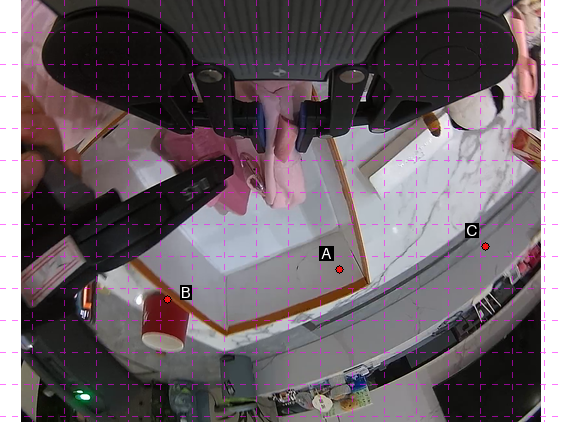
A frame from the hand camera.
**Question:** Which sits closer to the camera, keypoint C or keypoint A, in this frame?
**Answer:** Pretty sure it's keypoint A.

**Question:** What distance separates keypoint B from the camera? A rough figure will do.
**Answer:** It's about 368 mm away.

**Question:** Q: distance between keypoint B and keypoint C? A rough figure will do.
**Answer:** Straight line: 1796 mm.

